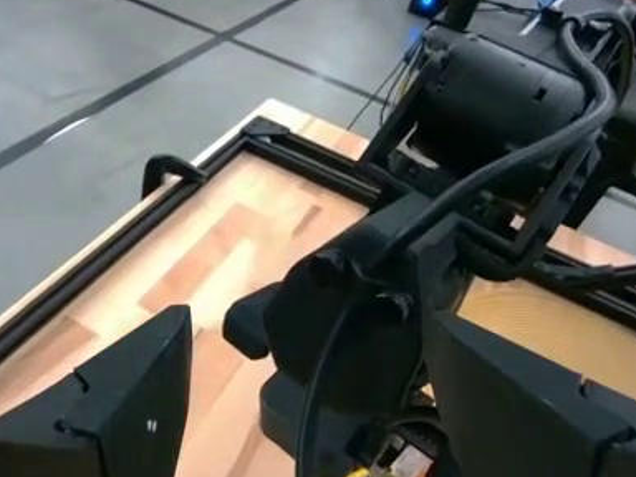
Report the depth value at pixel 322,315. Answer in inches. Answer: Pixel 322,315 sits about 7.9 inches away.
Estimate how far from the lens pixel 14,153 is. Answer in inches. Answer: I'd estimate 76.5 inches.
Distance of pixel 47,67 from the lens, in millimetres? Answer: Estimated at 2435 millimetres.
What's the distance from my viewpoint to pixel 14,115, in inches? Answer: 83.3 inches from the camera.
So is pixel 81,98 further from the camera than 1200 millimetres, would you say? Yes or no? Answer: yes
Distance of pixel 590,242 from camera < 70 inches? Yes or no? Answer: yes
